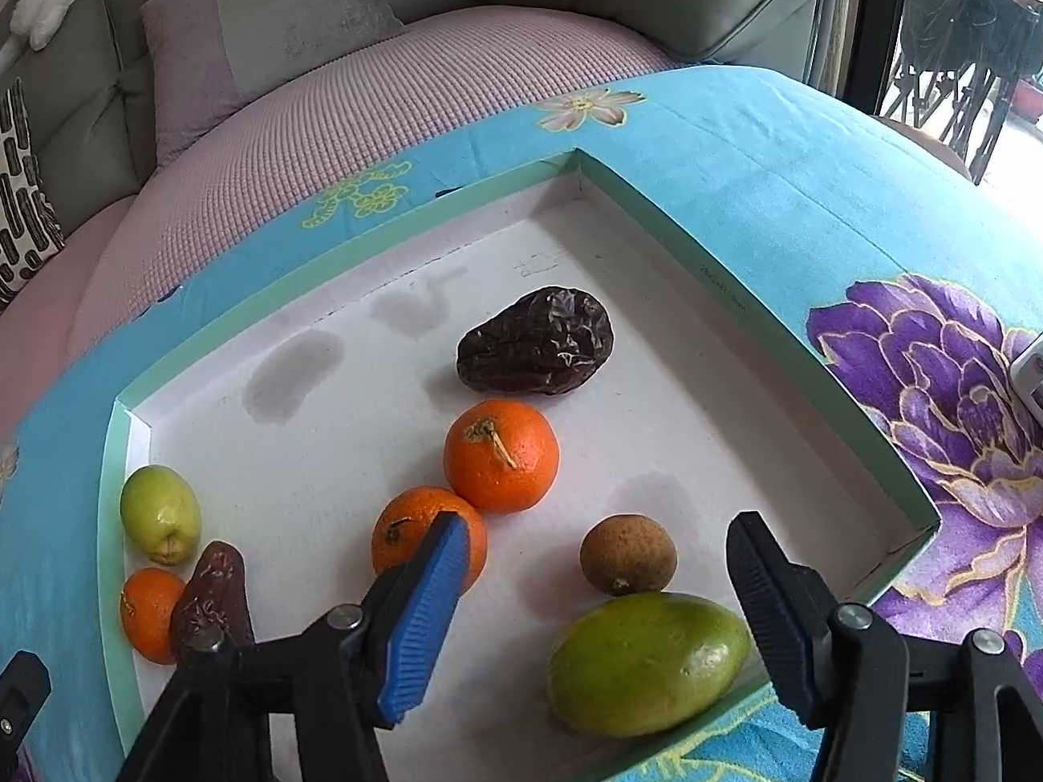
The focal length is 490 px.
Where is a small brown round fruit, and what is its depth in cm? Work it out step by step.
Position in the image: (627, 553)
Edge pixels: (579, 560), (675, 548)
Apparent span = sqrt((675 - 579)^2 + (560 - 548)^2) = 97 px
Actual span ≈ 2.7 cm
Depth = focal length * actual span / apparent span = 490 * 2.7 / 97 = 13.6 cm
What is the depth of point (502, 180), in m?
0.22
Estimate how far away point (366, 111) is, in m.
0.36
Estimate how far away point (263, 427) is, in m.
0.18
